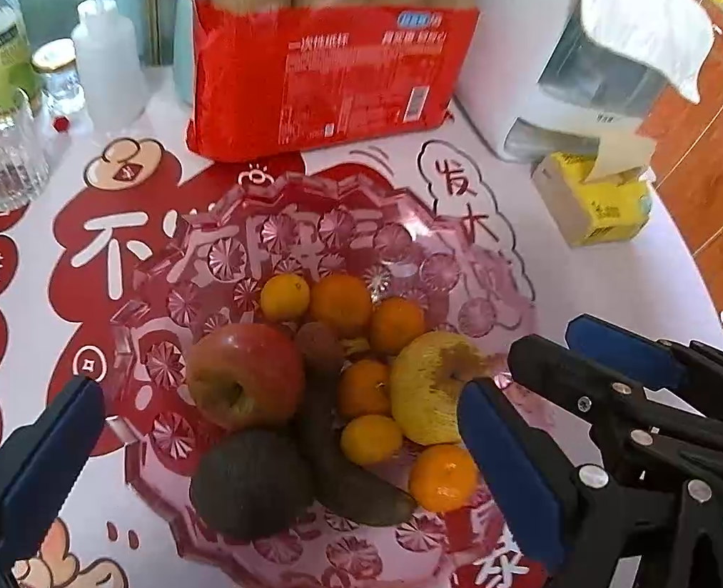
how far behind point [547, 365], depth-wise, is point [340, 207]?
Answer:
~6.5 inches.
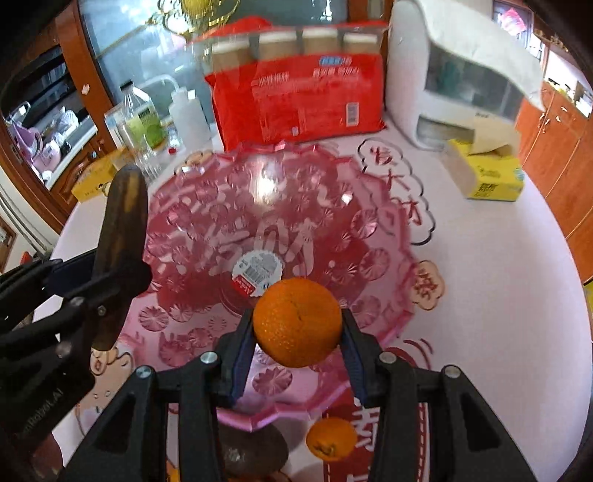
how far behind point [438, 388], depth-wise, is point [317, 85]?
Answer:
~7.9 inches.
